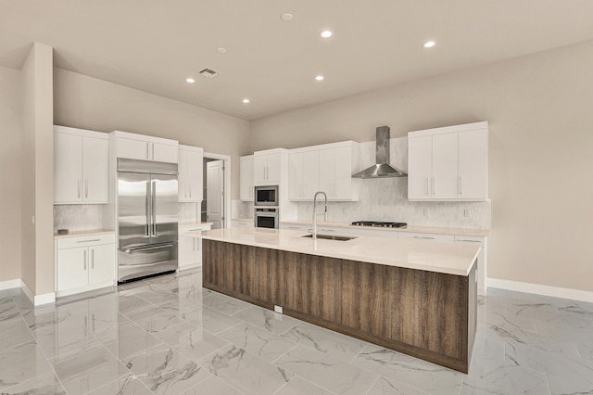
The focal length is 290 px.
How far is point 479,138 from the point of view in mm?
4035

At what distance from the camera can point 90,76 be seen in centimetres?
458

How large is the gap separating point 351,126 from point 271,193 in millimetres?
2112

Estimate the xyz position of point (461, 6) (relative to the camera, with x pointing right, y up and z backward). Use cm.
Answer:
(166, 191, -292)

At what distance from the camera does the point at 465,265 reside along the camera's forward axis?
75.5 inches

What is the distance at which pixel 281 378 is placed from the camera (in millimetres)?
2117

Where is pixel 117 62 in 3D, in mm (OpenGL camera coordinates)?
(-2547, 1915, -4125)

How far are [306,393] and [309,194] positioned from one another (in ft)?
13.3

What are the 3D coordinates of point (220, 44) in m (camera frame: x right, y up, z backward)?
(-0.96, 1.92, -3.63)

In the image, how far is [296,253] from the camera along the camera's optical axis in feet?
10.1

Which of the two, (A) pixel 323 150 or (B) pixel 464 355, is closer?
(B) pixel 464 355

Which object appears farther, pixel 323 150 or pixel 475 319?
pixel 323 150

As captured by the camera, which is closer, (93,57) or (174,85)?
(93,57)

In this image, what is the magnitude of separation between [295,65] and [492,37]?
2495 mm

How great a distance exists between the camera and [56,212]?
169 inches

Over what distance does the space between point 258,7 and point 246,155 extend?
14.5ft

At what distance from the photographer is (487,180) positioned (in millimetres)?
4113

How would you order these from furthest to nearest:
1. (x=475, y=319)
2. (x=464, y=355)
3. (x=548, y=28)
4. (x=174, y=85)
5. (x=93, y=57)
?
(x=174, y=85)
(x=93, y=57)
(x=548, y=28)
(x=475, y=319)
(x=464, y=355)

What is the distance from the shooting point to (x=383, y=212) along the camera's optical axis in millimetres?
5184

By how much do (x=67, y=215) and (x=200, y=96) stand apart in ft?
9.75

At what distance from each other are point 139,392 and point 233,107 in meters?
5.33

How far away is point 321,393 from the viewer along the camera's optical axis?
6.39 ft

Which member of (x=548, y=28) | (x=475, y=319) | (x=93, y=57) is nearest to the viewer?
(x=475, y=319)
